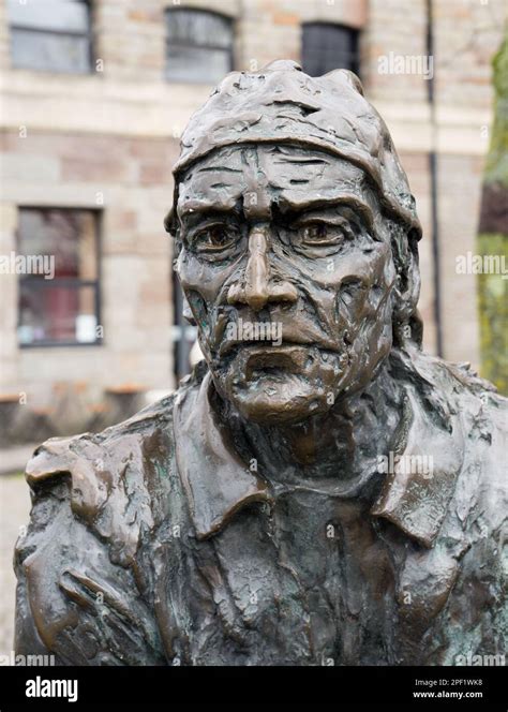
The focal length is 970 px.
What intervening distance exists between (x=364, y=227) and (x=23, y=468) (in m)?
9.43

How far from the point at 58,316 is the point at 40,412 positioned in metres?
1.56

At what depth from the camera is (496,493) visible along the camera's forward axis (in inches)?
105

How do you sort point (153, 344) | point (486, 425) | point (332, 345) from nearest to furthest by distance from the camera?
point (332, 345)
point (486, 425)
point (153, 344)

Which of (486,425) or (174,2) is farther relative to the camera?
(174,2)

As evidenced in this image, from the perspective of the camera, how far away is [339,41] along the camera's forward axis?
1465cm

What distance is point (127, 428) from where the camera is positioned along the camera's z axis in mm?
2855

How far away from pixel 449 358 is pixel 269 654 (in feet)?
42.3

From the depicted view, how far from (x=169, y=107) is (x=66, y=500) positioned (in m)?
11.2

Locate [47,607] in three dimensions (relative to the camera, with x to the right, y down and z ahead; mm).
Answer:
(-552, 673, 2605)

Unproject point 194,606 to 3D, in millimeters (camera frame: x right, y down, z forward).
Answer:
(-160, 675, 2625)

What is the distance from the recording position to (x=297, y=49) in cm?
1379

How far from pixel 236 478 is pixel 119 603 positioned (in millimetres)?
446

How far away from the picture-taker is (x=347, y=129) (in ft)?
8.02

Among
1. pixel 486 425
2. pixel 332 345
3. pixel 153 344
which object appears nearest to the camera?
pixel 332 345

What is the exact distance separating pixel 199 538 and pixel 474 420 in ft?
2.88

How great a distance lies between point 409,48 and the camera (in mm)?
14602

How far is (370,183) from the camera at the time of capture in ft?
8.11

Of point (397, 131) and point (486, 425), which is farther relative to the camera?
point (397, 131)

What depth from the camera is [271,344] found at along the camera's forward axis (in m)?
2.36

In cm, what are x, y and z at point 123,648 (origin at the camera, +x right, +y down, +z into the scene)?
(-35, 78, 259)

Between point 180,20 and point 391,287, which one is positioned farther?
point 180,20

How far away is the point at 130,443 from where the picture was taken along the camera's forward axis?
9.15 ft
